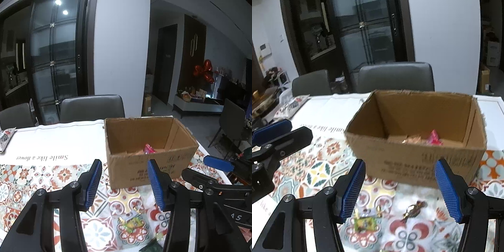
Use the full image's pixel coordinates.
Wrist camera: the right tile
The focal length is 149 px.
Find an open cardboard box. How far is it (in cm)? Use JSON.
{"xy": [422, 160], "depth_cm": 22.5}
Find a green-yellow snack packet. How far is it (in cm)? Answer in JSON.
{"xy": [365, 222], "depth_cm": 23.9}
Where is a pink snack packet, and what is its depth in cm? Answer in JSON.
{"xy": [433, 138], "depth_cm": 35.7}
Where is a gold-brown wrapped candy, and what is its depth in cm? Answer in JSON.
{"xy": [414, 209], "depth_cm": 25.1}
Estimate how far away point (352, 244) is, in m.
0.209
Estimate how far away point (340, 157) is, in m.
0.394
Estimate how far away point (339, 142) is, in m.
0.443
